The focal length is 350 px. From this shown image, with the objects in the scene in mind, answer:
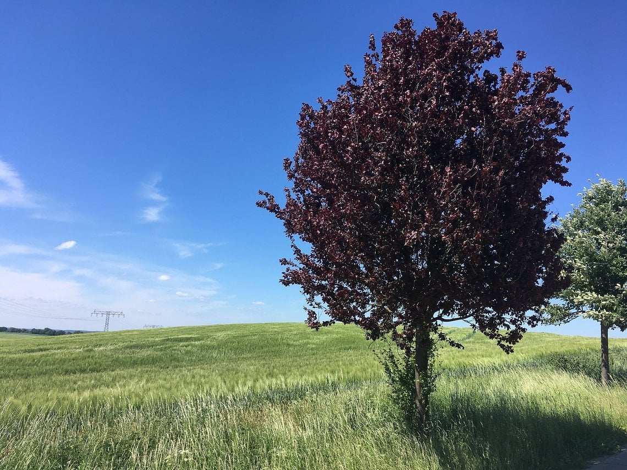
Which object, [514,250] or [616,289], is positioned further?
[616,289]

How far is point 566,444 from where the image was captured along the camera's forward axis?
7.60 m

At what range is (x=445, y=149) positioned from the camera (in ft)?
19.8

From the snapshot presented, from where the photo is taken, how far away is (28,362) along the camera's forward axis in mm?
25188

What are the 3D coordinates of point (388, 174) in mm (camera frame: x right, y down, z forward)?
(1246, -1004, 5742)

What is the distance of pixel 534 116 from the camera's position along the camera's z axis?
18.6 feet

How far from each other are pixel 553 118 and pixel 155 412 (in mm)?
12294

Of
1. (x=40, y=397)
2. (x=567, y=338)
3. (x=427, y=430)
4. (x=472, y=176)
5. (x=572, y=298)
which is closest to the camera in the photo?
(x=472, y=176)

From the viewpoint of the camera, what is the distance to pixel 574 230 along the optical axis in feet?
51.2

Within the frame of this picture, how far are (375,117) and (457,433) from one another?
625 cm

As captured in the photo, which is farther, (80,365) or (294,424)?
(80,365)

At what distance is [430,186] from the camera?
5.73m

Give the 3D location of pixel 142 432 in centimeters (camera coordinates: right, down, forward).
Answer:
(-392, 453, 793)

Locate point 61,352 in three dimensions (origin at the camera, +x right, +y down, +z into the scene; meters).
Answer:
(-21.58, 10.09, 29.67)

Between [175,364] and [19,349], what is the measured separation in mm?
18600

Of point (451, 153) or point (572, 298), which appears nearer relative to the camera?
point (451, 153)

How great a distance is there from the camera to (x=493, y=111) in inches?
224

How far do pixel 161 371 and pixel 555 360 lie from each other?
857 inches

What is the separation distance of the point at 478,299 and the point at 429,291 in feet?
2.73

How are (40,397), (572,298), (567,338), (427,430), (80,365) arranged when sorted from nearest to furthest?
1. (427,430)
2. (40,397)
3. (572,298)
4. (80,365)
5. (567,338)

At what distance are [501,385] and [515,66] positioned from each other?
1087 cm

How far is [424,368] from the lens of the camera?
7145 mm

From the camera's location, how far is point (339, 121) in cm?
669
